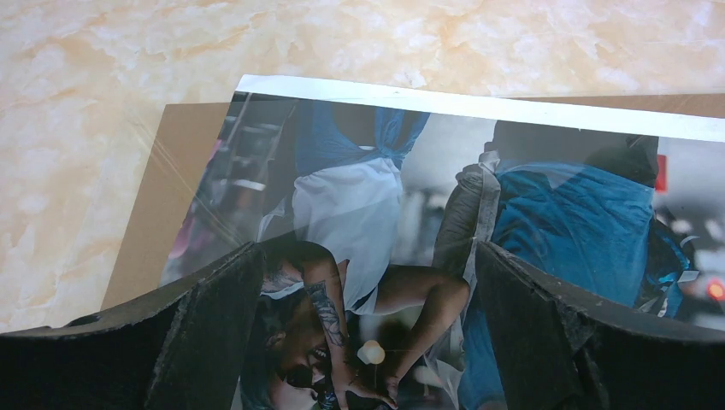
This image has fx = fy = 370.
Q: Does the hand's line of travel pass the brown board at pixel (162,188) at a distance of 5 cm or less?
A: No
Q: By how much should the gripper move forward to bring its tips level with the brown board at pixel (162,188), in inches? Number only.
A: 2.5
